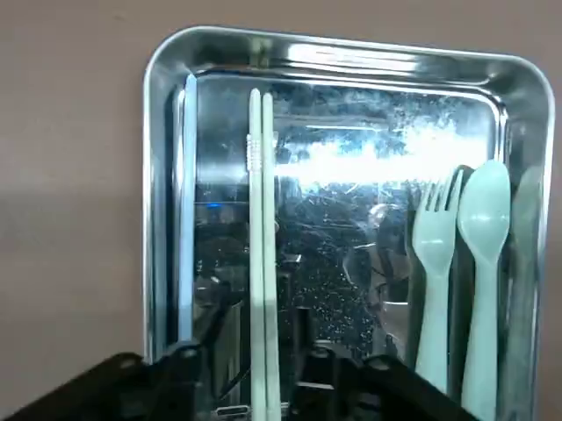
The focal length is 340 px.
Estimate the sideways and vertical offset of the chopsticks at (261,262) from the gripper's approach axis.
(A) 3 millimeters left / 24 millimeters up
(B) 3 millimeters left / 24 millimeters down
A
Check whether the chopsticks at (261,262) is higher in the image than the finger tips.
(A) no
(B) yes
B
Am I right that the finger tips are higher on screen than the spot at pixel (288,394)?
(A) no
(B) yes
B
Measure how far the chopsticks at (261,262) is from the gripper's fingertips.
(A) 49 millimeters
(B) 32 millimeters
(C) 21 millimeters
B
